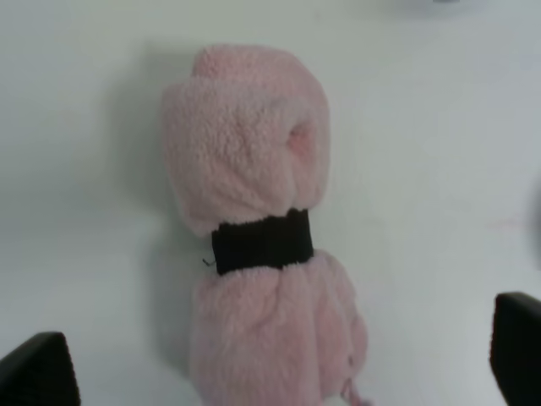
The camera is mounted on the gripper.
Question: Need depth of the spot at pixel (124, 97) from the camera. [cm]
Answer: Approx. 30.9 centimetres

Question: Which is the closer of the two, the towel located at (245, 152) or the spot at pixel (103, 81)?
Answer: The towel located at (245, 152)

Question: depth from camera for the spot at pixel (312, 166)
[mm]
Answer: Approx. 252 millimetres

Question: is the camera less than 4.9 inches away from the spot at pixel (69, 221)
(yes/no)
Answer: No

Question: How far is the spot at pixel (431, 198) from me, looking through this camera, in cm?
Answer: Approx. 31.4 centimetres

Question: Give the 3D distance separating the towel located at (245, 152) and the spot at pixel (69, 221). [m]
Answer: Approx. 0.135 metres

